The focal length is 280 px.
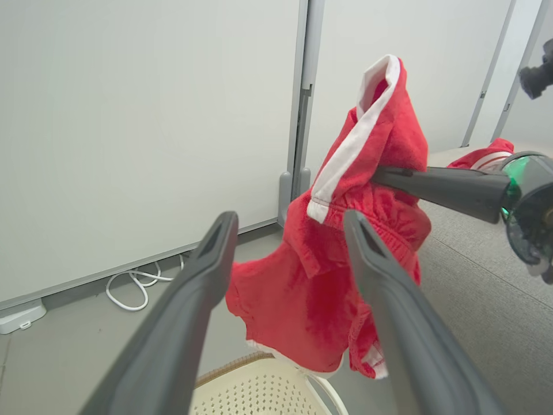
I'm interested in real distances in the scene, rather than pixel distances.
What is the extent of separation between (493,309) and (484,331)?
3.4cm

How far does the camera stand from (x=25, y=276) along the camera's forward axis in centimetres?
62.9

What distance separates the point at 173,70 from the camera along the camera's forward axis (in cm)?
60.0

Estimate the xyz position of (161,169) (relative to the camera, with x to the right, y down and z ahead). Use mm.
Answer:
(-267, -90, 681)

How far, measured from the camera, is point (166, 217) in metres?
0.74

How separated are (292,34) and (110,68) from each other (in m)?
0.42

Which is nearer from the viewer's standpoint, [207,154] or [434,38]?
[207,154]

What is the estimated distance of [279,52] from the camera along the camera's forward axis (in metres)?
0.70

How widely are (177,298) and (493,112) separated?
1766 mm

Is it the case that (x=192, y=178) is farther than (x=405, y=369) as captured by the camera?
Yes

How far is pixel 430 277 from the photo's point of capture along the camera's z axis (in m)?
0.42

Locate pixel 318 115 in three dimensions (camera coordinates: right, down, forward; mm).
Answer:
(134, -283, 854)

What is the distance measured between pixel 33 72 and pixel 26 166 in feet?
0.57

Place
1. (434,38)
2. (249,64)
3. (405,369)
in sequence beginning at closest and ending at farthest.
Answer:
(405,369) < (249,64) < (434,38)

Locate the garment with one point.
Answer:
(333,271)

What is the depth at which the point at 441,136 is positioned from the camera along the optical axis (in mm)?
1295

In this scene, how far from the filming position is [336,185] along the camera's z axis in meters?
0.17

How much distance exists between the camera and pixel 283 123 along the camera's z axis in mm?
799
